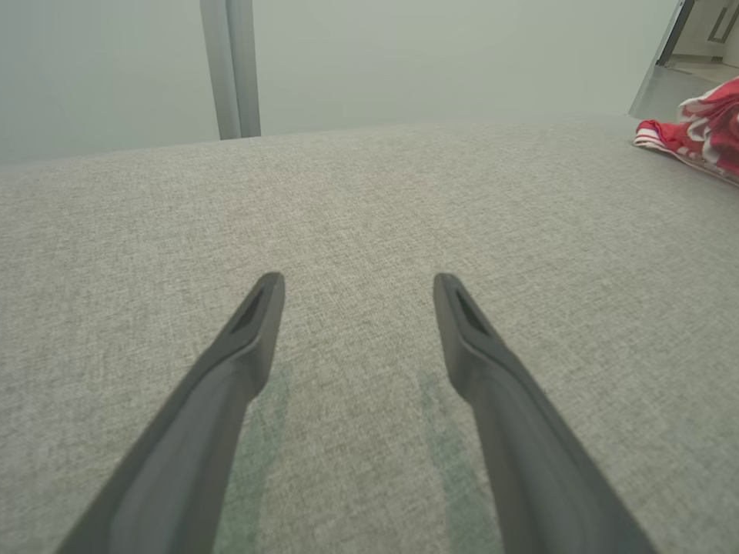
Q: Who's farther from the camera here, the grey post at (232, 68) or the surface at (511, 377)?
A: grey post at (232, 68)
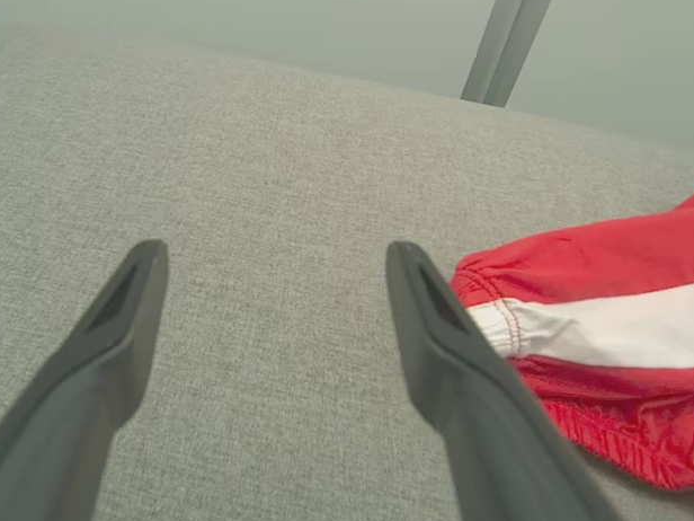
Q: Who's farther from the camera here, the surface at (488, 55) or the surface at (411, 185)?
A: surface at (488, 55)
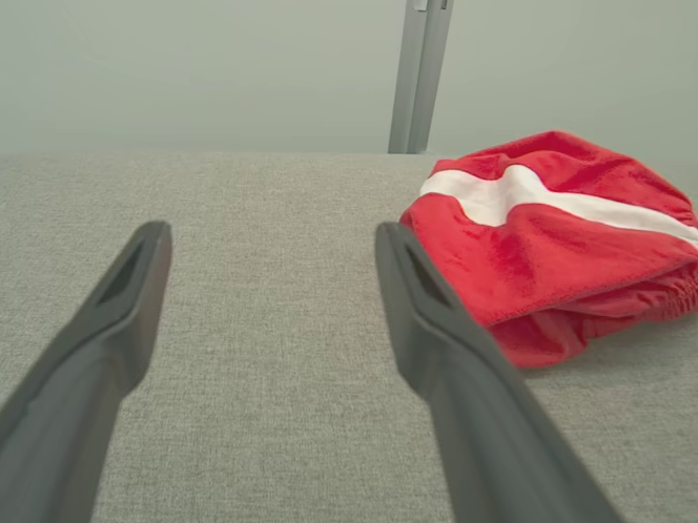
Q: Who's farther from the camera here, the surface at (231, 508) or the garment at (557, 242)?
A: garment at (557, 242)
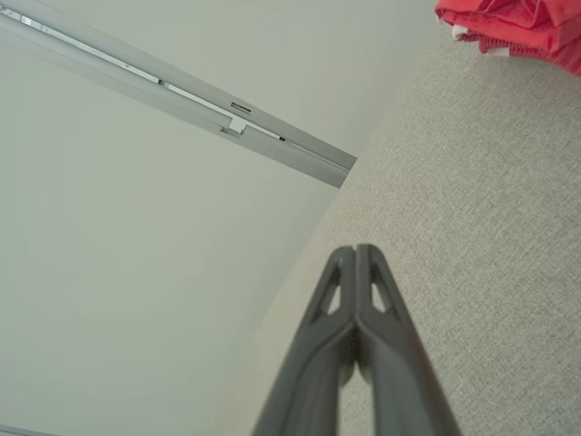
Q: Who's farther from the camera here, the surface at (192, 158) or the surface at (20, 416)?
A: surface at (20, 416)
